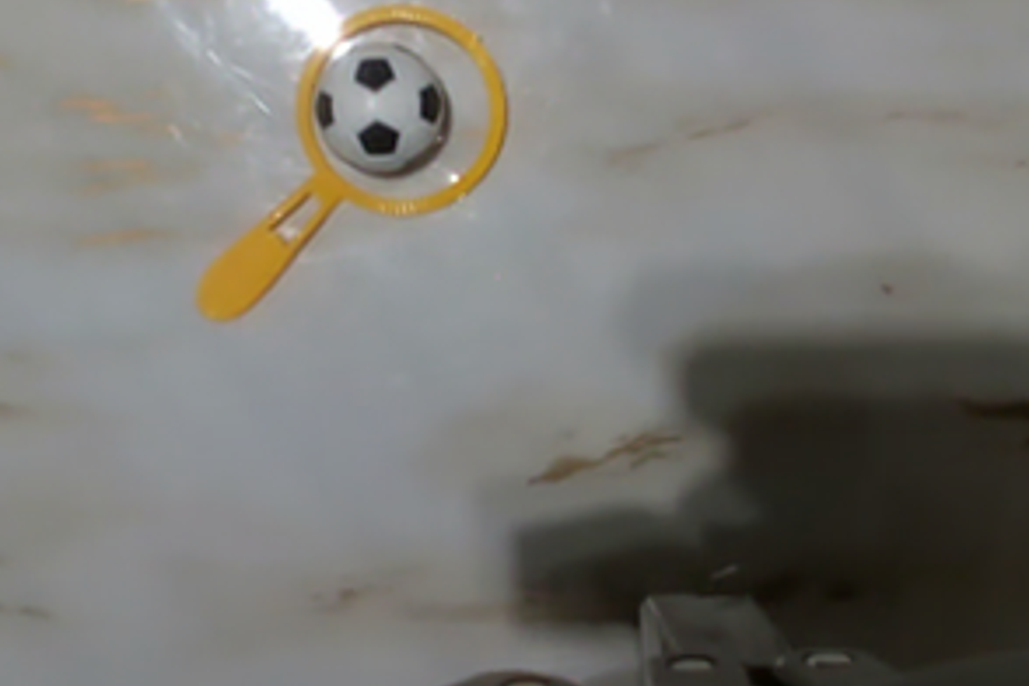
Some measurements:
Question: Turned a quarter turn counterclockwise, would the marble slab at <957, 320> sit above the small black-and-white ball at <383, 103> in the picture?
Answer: yes

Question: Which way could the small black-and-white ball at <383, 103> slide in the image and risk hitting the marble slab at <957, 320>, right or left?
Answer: right

